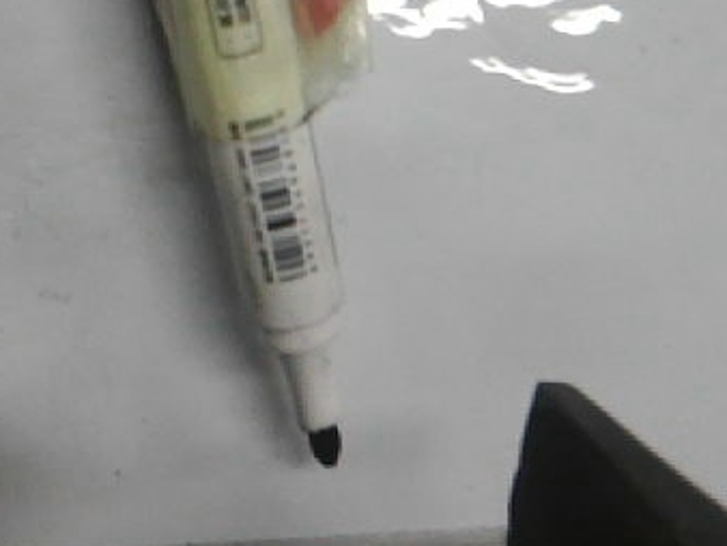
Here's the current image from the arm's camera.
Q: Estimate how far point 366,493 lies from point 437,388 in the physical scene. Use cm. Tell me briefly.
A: Straight line: 2.2 centimetres.
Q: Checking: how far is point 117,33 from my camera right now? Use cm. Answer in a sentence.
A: The camera is 15.2 centimetres from point 117,33.
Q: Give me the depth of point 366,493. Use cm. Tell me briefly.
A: Maybe 18.3 centimetres.
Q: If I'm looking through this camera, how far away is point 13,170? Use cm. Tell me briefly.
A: 15.6 centimetres.
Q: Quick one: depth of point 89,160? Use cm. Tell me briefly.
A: 15.8 centimetres from the camera.
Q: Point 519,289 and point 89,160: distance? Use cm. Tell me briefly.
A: Somewhere around 7.1 centimetres.
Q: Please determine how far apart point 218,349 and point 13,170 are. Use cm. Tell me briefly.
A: roughly 4.3 centimetres
